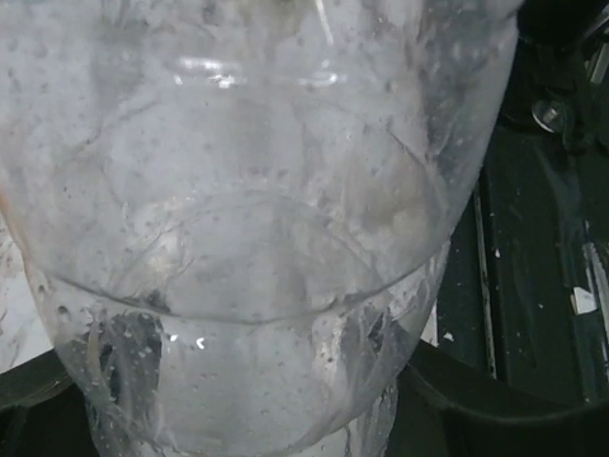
Operator: Depth of pixel <538, 292> from the viewer? Tell me briefly.
Robot: Along the camera's viewing axis, pixel <538, 292> is 29.1 cm out.
Operator: distance from camera to pixel <23, 430>? Tell me briefly.
Robot: The z-distance from the camera to pixel <23, 430> is 6.2 cm.
Operator: Is pixel <586, 172> farther from the camera than pixel <36, 348>, or is it the other way around? Tell me briefly.
Robot: In this photo, of pixel <586, 172> and pixel <36, 348>, the more distant one is pixel <586, 172>.
